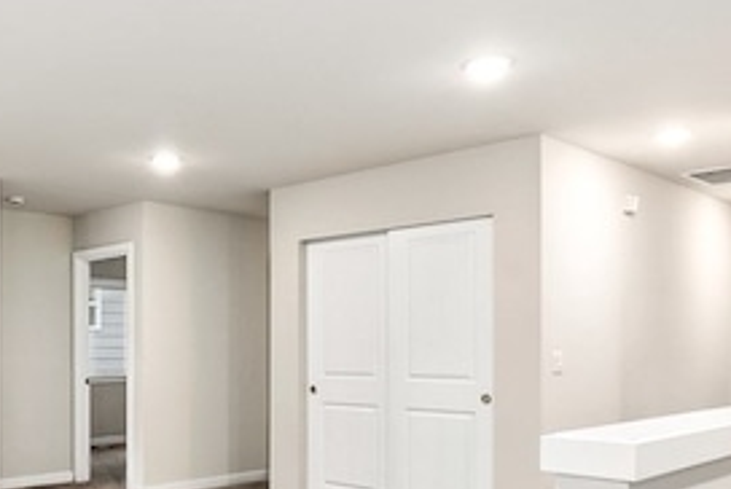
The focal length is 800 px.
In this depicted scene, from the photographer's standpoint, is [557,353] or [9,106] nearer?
[9,106]

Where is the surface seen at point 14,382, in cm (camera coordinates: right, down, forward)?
(-306, 120, 646)

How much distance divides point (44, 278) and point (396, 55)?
4.56 metres

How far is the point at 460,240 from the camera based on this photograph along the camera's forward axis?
5361 mm

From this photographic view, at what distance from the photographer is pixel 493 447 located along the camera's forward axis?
16.5ft

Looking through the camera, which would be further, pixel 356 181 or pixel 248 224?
pixel 248 224

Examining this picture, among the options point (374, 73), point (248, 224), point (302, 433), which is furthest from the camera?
point (248, 224)

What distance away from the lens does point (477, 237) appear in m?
5.30

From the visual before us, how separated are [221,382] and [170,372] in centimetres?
62

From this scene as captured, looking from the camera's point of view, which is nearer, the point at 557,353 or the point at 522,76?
the point at 522,76

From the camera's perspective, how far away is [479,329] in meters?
5.21

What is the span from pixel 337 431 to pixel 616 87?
289 cm

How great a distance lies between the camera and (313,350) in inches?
236

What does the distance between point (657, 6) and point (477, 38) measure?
0.61m

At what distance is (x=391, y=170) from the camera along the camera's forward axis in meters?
5.68

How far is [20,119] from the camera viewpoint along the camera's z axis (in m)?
4.08

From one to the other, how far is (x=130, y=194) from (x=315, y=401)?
2195 millimetres

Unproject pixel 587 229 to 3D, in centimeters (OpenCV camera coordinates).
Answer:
(130, -5, 546)

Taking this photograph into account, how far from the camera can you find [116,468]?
752cm

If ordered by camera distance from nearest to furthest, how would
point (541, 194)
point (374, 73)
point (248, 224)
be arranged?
1. point (374, 73)
2. point (541, 194)
3. point (248, 224)

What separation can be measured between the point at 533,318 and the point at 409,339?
2.84 feet

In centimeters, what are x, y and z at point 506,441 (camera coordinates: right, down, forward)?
(81, 120, 496)

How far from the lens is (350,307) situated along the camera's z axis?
5.83 metres
